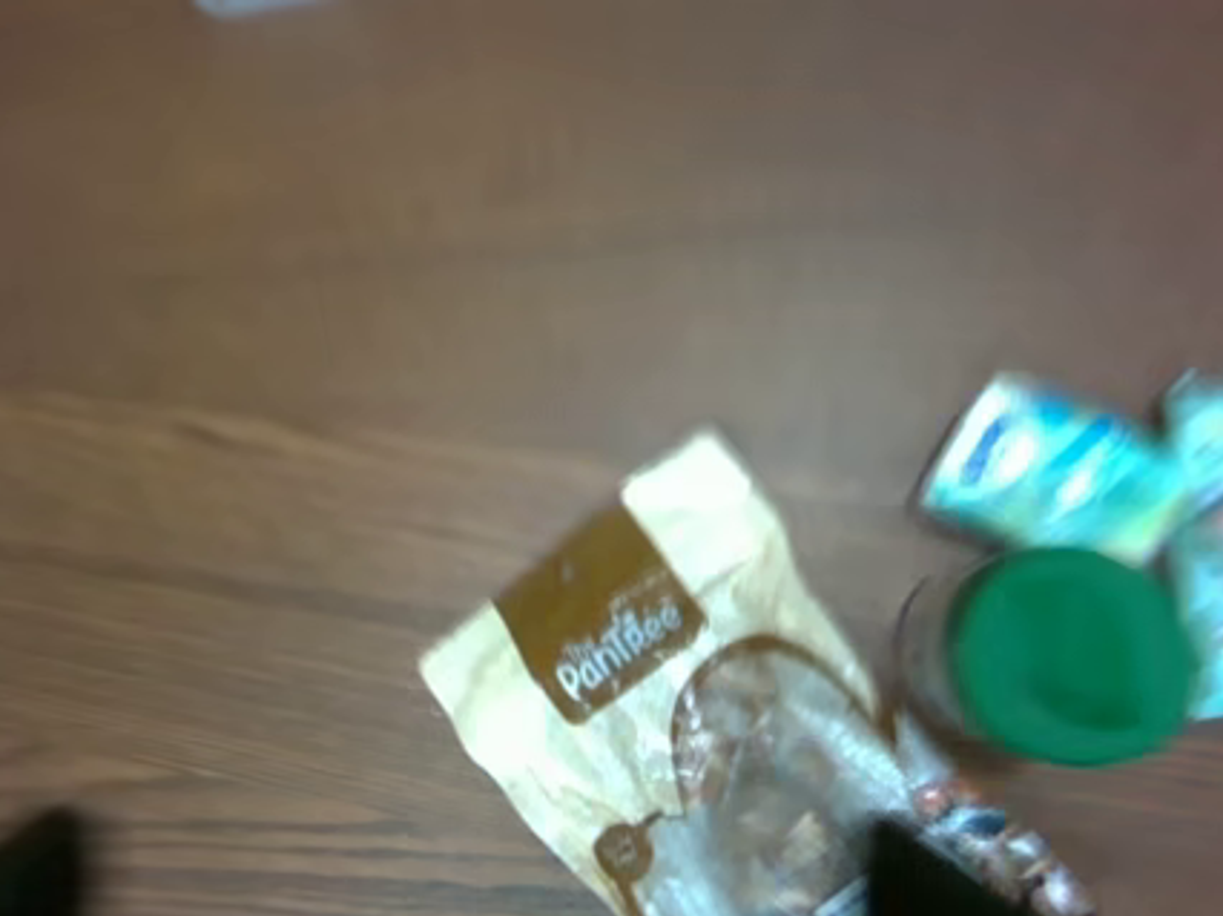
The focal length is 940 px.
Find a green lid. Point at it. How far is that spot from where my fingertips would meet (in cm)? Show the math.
Where the fingertips would meet: pixel (489, 855), depth ≈ 9.5 cm
Green lid: pixel (1069, 656), depth ≈ 27.3 cm
Forward = object depth − fingertip depth = 27.3 − 9.5 = 17.8 cm
Right of the fingertips ≈ 17.1 cm
Down from the fingertips ≈ 0.7 cm
Straight-line distance = √(forward² + right² + down²) = √(17.8² + 17.1² + 0.7²) = 24.7 cm
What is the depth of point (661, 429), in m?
0.390
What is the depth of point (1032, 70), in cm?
37.4
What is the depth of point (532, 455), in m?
0.401
